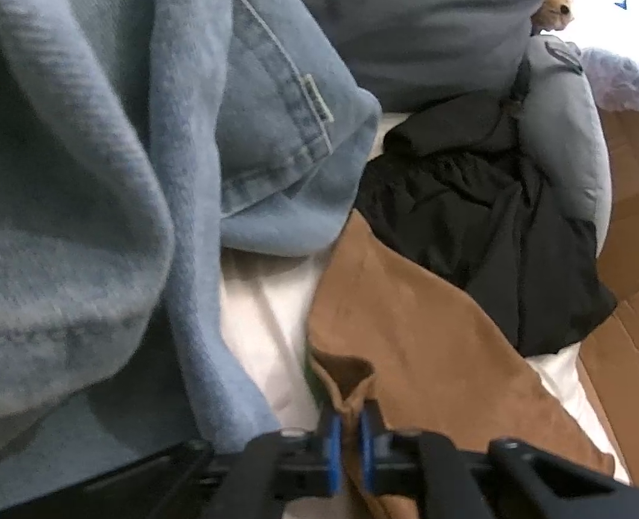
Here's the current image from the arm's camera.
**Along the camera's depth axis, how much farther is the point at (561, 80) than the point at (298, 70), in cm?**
approximately 21.0 cm

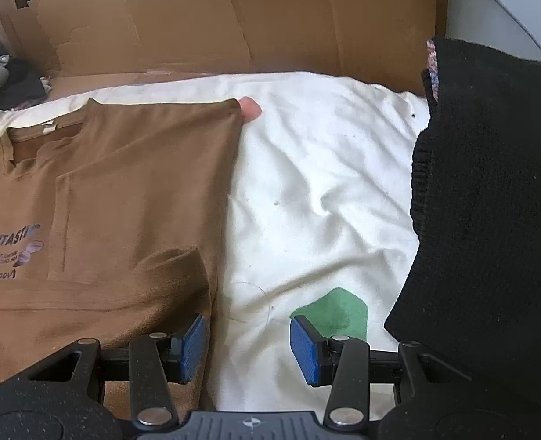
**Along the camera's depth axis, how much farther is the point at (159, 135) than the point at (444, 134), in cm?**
approximately 18.8 cm

